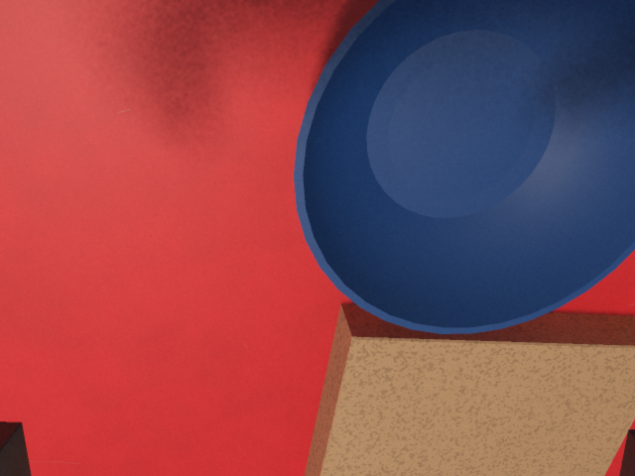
What distance is pixel (528, 155) from the camera at (centimeters)?
24.7
Are the camera and the bowl near (493, 153) separated by more than 10cm? (Y/N)
Y
What's the z-distance of pixel (418, 472) from the camera (centimeters)?
29.7
In terms of depth, which comes first from the camera: pixel (530, 441) or pixel (74, 296)?
pixel (74, 296)
Depth estimate for pixel (230, 405), please. Measure in centimeters.
29.1
